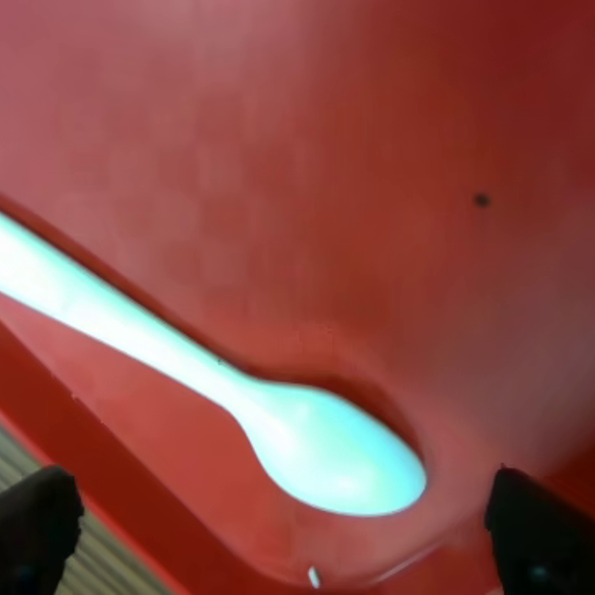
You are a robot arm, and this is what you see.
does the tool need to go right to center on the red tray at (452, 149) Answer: yes
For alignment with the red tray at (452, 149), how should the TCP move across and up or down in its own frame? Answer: Shift 4.0 cm right and 5.0 cm up.
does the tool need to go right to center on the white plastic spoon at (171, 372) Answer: no
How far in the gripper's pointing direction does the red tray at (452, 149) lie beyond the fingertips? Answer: Still 5.7 cm.
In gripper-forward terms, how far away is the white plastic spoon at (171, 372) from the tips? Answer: 6.1 cm in the pointing direction.
